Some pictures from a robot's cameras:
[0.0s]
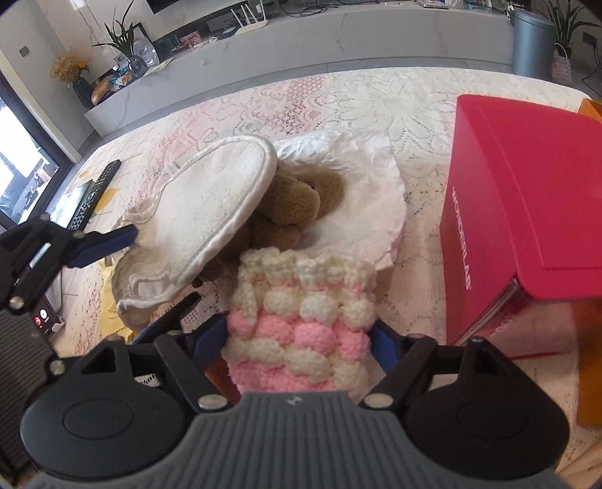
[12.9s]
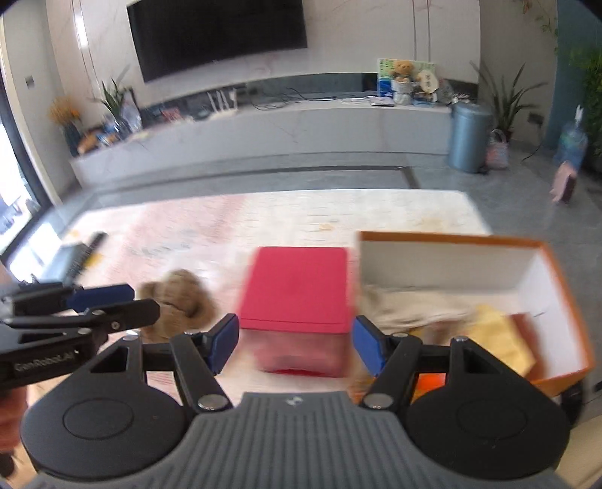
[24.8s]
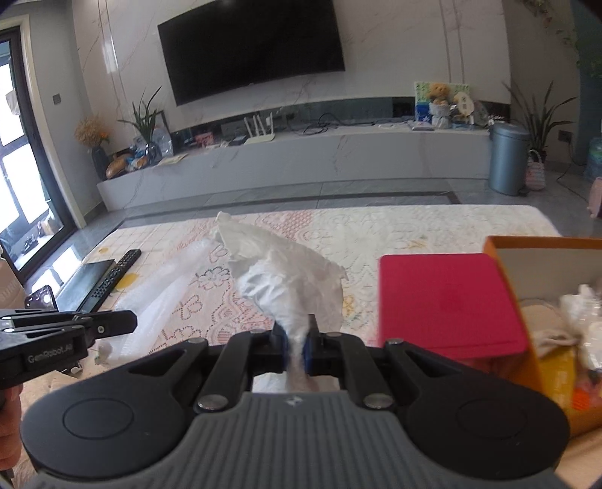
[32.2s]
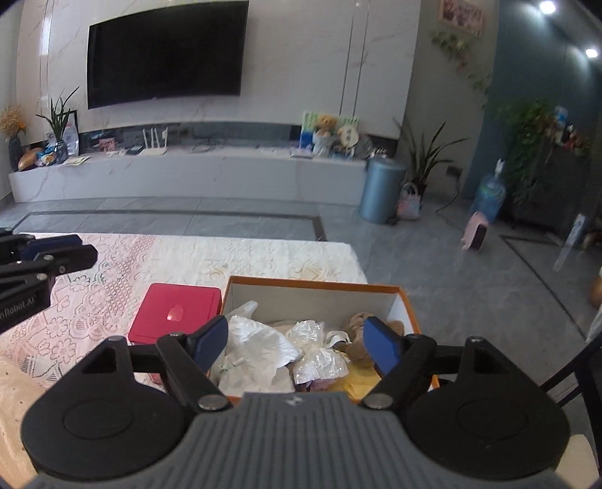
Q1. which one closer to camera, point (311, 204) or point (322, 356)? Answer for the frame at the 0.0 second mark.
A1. point (322, 356)

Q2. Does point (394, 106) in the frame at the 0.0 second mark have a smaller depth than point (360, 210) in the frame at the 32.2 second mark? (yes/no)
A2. yes

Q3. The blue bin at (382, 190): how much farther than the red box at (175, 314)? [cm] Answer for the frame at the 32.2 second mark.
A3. 129.1 centimeters

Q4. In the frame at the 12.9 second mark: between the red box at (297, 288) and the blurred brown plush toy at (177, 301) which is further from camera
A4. the blurred brown plush toy

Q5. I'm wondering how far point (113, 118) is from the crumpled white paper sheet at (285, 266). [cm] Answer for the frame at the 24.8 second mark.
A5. 275.8 centimeters

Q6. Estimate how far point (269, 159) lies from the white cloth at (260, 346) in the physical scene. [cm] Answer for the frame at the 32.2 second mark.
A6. 153.5 centimeters

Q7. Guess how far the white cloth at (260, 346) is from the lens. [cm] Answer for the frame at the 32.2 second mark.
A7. 36.9 centimeters

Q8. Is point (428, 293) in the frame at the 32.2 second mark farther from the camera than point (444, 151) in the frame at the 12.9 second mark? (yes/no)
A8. no

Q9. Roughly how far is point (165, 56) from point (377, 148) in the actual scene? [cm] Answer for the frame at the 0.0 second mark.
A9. 215.4 centimeters

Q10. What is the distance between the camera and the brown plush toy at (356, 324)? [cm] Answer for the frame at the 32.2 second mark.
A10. 44.3 centimeters

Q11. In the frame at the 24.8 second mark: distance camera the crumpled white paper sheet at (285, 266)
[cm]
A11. 13.1 centimeters

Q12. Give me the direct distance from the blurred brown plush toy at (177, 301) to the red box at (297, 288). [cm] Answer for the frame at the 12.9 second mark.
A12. 18.3 centimeters

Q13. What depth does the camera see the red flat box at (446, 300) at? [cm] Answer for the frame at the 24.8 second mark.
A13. 19.9 centimeters

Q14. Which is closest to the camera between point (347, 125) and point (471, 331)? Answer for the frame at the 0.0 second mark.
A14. point (471, 331)

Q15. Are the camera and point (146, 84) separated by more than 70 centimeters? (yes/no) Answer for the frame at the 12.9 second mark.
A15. yes

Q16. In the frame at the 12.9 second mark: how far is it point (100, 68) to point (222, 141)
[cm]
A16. 141.5 centimeters

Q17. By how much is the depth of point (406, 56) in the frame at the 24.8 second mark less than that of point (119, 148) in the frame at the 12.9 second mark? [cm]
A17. 47.9 centimeters

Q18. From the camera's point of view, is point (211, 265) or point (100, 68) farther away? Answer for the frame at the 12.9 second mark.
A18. point (100, 68)

